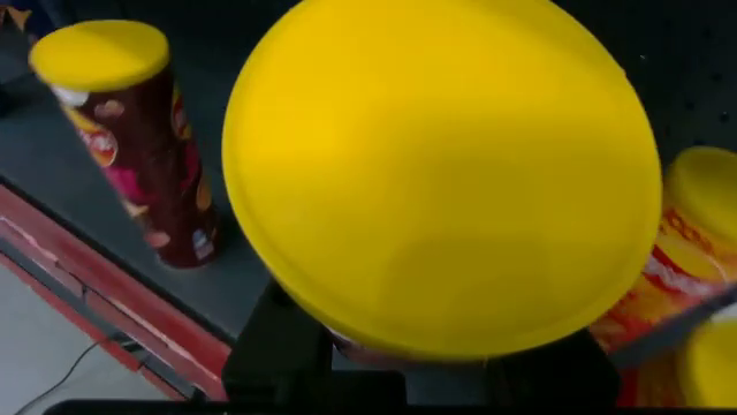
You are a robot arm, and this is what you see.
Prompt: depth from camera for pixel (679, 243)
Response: around 192 mm

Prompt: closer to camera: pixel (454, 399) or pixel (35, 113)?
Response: pixel (454, 399)

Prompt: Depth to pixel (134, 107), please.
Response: around 208 mm

